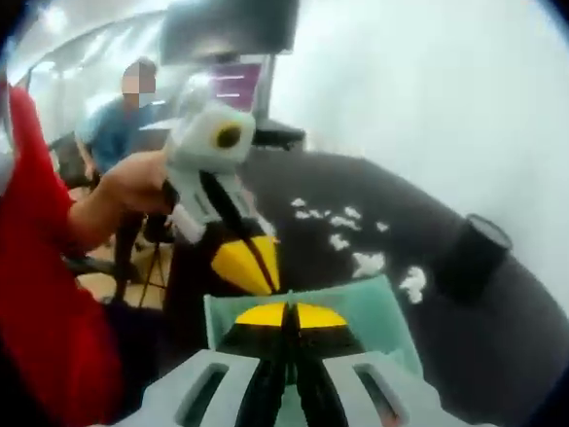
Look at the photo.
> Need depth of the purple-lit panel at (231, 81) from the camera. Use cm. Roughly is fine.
Maybe 75 cm.
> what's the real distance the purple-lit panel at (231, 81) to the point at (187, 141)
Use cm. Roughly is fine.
They're about 80 cm apart.
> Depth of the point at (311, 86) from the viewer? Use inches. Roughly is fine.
About 49 in from the camera.
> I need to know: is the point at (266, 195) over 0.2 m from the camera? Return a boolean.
True
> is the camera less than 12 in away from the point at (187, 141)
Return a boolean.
True
